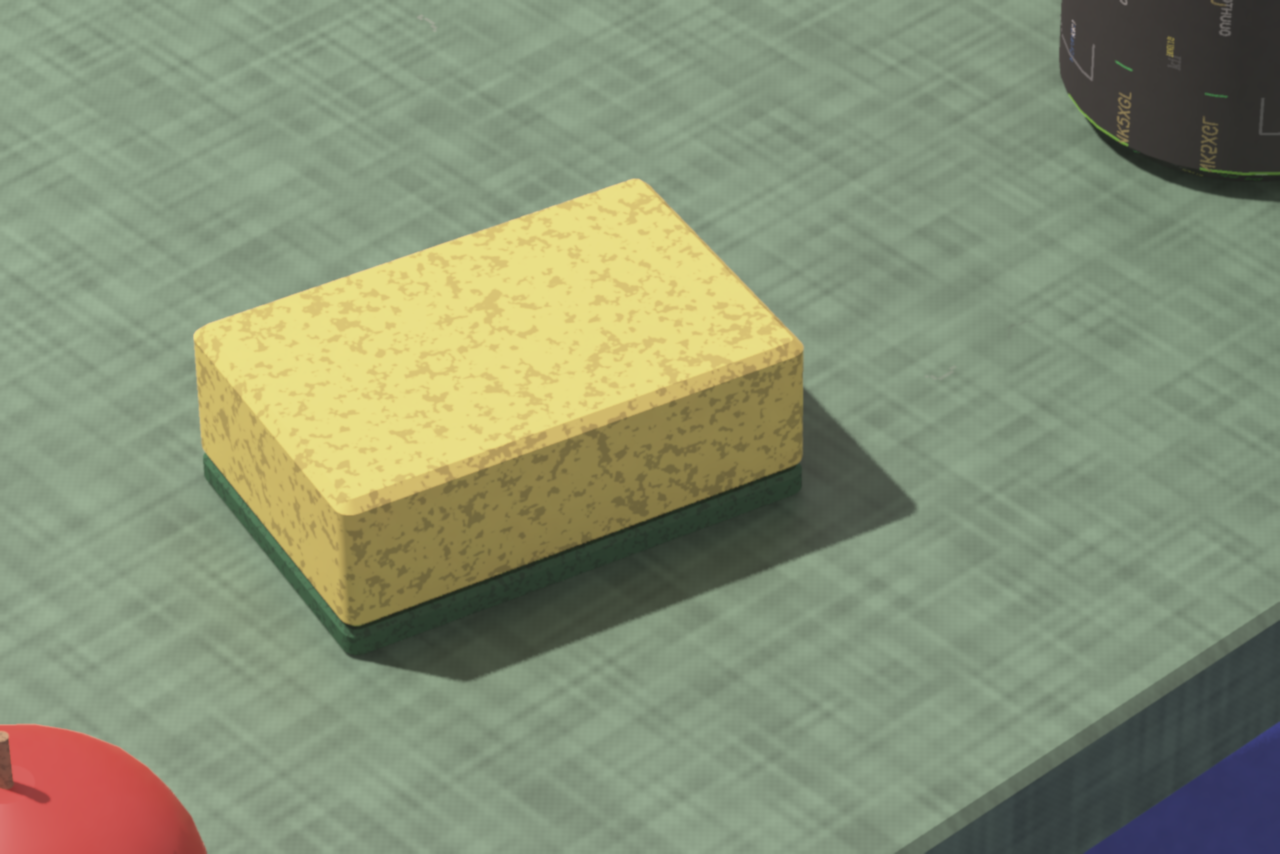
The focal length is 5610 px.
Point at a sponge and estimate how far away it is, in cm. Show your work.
Pixel: (498, 414)
Endpoints: (230, 509), (768, 310)
Apparent span = √((768 − 230)² + (509 − 310)²) = 574 px
Actual span ≈ 10.5 cm
Distance from the camera = focal length × actual span / apparent span = 5610 × 10.5 / 574 = 102.6 cm
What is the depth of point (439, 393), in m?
1.00
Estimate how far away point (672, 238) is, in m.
1.04
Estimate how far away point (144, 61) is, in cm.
114.7
